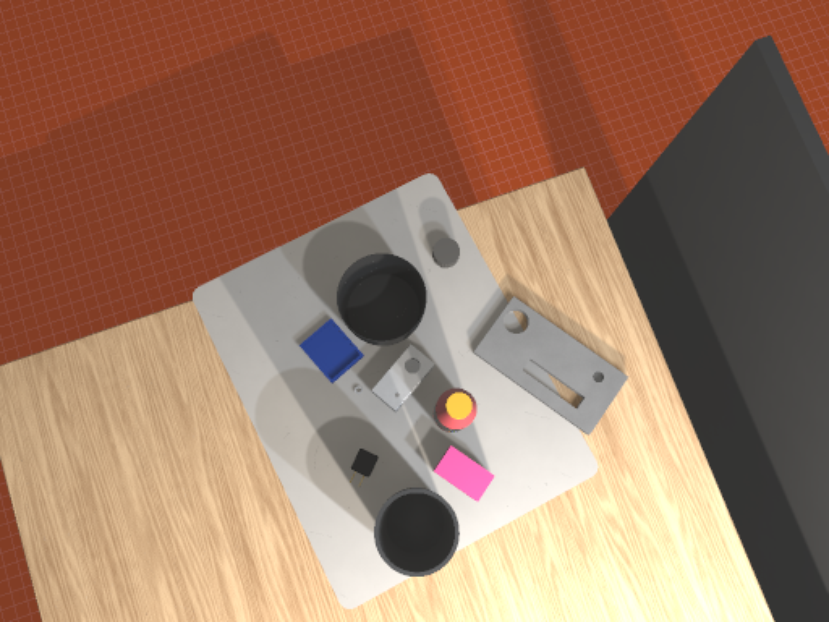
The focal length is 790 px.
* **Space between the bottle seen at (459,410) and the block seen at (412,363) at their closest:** 3 cm
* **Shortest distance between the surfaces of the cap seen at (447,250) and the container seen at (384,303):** 4 cm
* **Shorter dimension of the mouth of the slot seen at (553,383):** 2 cm
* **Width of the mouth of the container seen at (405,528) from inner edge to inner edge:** 9 cm
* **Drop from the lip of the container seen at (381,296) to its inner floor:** 8 cm
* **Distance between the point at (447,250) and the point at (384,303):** 11 cm
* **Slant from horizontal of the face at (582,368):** 0 degrees
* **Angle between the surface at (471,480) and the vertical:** 90 degrees
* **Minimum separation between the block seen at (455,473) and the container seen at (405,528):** 2 cm
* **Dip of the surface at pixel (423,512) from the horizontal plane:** 0 degrees
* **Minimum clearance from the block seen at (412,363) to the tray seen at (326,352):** 4 cm
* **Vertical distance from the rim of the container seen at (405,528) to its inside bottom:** 15 cm
